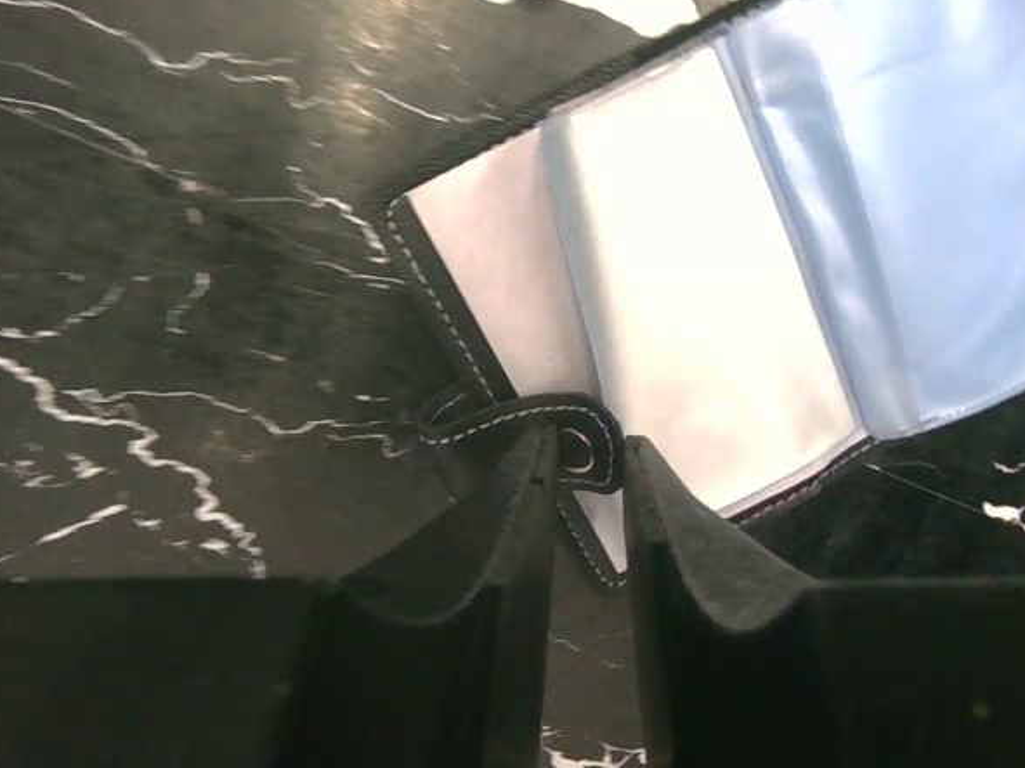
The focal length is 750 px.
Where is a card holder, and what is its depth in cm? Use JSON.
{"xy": [819, 234], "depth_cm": 14.5}
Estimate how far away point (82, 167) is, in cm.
13.2
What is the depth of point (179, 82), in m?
0.131
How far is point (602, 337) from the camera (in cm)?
14.6
